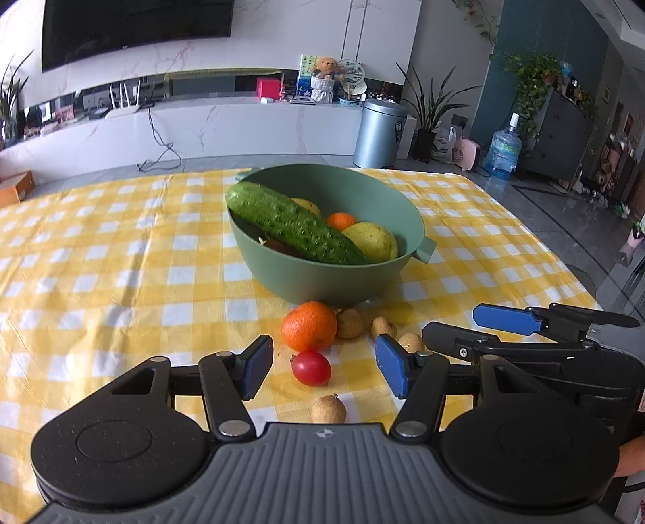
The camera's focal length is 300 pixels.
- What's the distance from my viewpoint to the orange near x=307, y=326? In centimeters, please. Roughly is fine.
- About 23 cm from the camera.
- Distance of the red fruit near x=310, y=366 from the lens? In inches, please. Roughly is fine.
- It's 9 in away.
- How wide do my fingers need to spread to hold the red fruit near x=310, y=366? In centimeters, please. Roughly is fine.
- Around 3 cm across.
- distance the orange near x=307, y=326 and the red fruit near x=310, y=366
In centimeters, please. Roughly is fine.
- roughly 3 cm
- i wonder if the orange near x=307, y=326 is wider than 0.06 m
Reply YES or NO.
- NO
